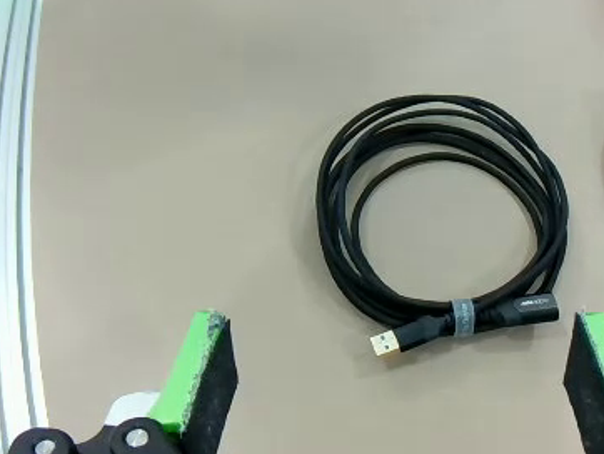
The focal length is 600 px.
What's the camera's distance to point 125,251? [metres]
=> 0.352 m
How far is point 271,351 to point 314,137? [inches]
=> 5.6 in
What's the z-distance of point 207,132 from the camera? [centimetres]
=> 39.1 cm
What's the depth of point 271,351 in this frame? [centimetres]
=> 32.1 cm
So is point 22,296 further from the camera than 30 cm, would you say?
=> yep
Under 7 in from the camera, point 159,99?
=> nope
